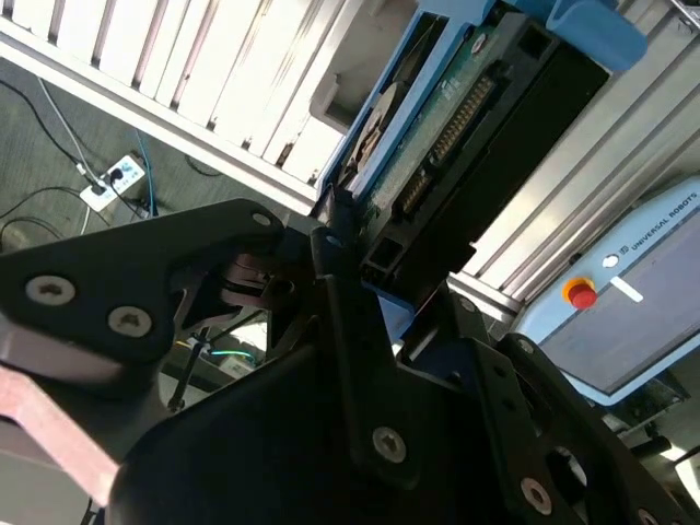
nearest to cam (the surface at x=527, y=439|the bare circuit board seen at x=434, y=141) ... The surface at x=527, y=439.
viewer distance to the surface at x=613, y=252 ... 19 in.
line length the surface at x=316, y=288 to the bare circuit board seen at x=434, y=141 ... 2 in.
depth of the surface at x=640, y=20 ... 16 in.
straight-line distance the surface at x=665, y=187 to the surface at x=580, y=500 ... 20 in.
